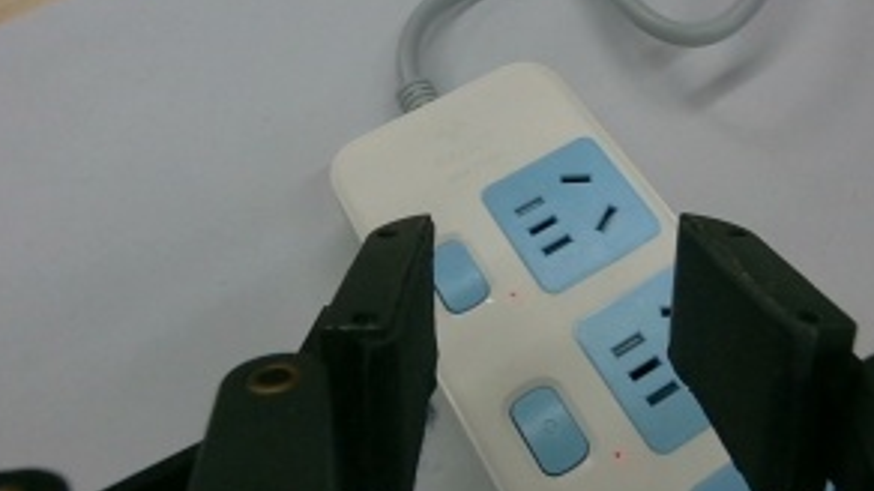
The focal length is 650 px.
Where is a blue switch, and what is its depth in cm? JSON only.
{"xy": [543, 423], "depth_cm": 14.0}
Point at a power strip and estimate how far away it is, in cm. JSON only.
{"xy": [615, 477], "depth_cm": 13.4}
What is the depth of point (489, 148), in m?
0.173
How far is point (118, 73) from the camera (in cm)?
22.9
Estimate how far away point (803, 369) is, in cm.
7.0
